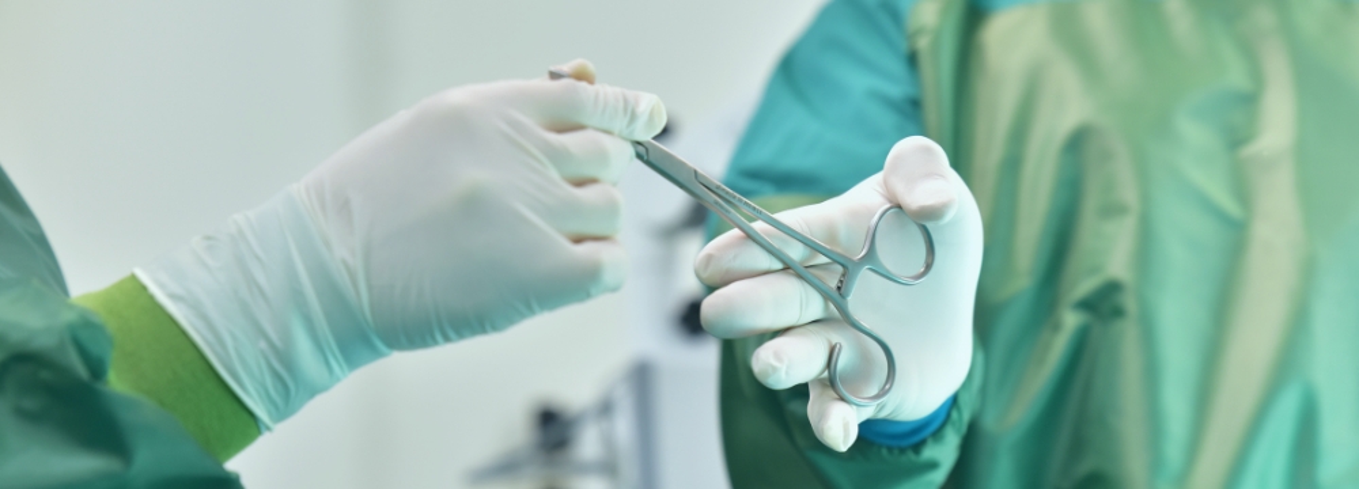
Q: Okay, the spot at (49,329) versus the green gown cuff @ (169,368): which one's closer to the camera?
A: The spot at (49,329)
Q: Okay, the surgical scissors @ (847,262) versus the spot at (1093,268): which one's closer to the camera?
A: The surgical scissors @ (847,262)
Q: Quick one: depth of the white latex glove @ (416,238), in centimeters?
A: 44.6 centimeters
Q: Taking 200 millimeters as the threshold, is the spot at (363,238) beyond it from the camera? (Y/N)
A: Y
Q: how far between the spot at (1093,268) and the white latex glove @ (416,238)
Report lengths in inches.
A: 11.0 inches
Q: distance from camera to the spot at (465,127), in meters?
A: 0.443 meters
